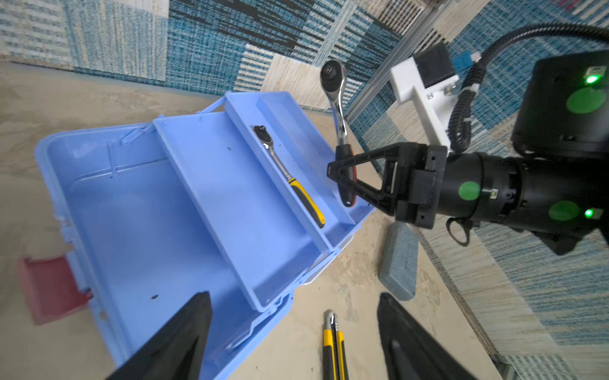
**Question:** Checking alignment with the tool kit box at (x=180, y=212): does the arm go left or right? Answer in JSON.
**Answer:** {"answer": "left"}

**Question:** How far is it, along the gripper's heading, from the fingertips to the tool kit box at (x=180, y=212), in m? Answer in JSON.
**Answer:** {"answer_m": 0.190}

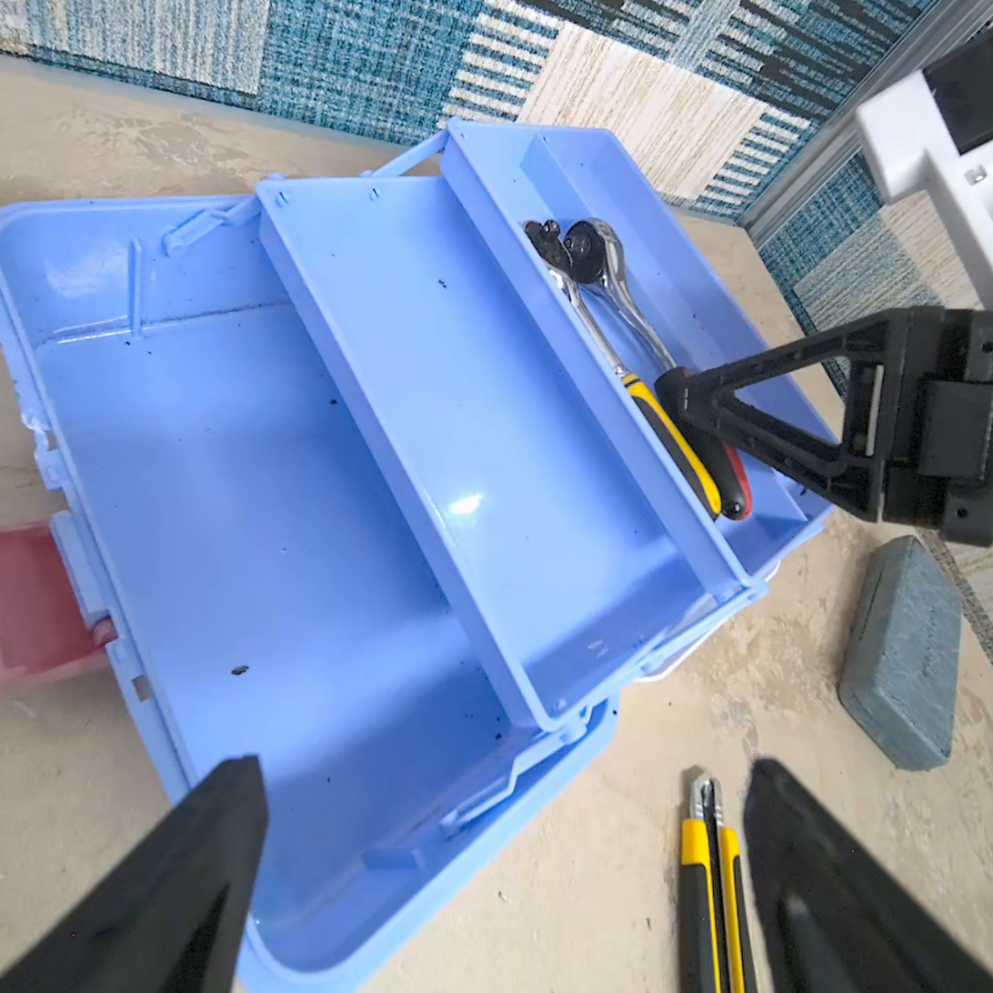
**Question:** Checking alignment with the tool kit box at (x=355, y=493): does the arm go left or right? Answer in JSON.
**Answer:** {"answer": "left"}

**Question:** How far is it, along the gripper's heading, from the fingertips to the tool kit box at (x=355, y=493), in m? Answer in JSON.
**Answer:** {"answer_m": 0.209}

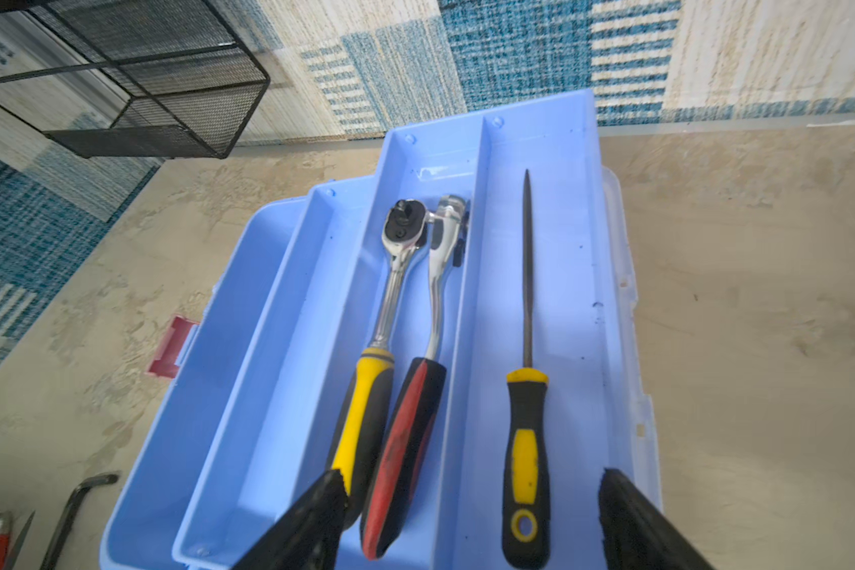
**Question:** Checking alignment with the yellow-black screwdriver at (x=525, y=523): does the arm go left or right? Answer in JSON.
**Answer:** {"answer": "right"}

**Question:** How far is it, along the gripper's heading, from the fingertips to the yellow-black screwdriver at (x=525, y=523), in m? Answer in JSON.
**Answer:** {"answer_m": 0.008}

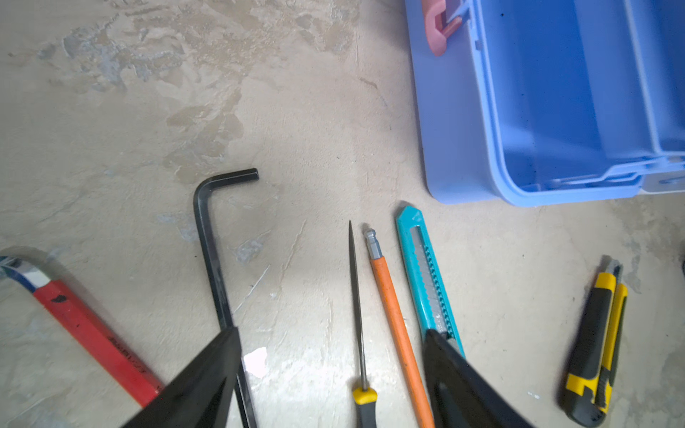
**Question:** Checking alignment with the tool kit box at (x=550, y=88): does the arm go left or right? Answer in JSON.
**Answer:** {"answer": "right"}

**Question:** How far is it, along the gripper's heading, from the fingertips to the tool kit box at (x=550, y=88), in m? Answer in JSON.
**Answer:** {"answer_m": 0.187}

